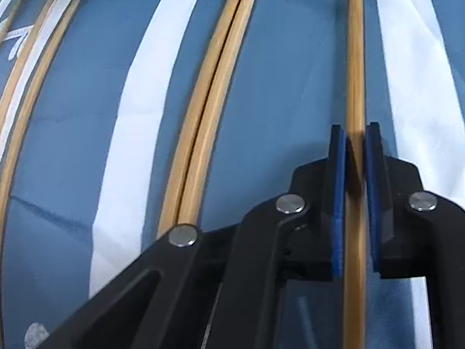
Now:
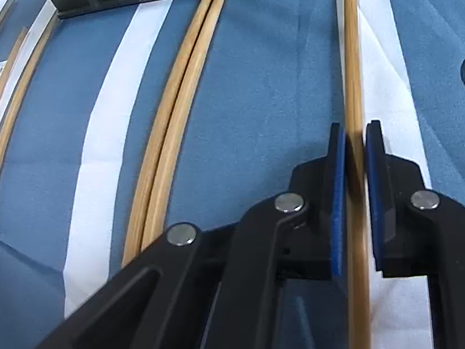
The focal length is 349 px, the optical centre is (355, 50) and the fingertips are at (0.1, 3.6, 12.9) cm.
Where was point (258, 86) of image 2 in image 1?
[303, 41]
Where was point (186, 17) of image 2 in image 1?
out of view
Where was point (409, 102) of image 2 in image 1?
[443, 57]
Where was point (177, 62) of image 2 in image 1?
[222, 19]
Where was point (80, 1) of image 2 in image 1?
out of view
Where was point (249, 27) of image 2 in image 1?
out of view
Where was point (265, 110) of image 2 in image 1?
[311, 62]
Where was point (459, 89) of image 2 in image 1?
out of view
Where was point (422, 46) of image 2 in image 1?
[454, 10]
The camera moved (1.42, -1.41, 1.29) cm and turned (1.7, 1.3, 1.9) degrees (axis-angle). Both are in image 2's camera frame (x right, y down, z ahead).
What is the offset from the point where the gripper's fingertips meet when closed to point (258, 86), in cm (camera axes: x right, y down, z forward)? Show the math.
Match in image 1: (303, 41)
Lens distortion: small
With the camera's turn undone = (303, 41) rotated by (-1.7, -1.3, -1.9) degrees = (295, 53)
Shift in x = 295 - 258 = 37 px
Pixels from centre = 295 - 355 = -60 px
Depth = (focal length * move right - pixels from centre * move ahead) / shift = (349 * 1.42 - (-60) * 1.29) / 37 = (495.58 - (-77.4)) / 37 = 572.98 / 37 = 15.5 cm
Right of the camera = (x - centre x) * depth / focal length = (258 - 355) * 15.5 / 349 = -4.3 cm
Down from the camera = (y - centre y) * depth / focal length = (86 - 50) * 15.5 / 349 = 1.6 cm
From the fingertips = (right, down, depth) - fingertips = (-4.3, 1.6, 15.5) - (0.1, 3.6, 12.9) = (-4.4, -2.0, 2.6) cm
Would the fingertips close on that exact spot? no
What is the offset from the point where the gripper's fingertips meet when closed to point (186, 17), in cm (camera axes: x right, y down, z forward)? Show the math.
Match in image 1: out of view, so can't triangulate
Depth by eye ~ 18.0 cm
Right of the camera ~ -9.5 cm
Down from the camera ~ -1.8 cm
From the fingertips = (right, down, depth) - fingertips = (-9.5, -1.8, 18.0) - (0.1, 3.6, 12.9) = (-9.6, -5.4, 5.1) cm
Would the fingertips close on that exact spot? no
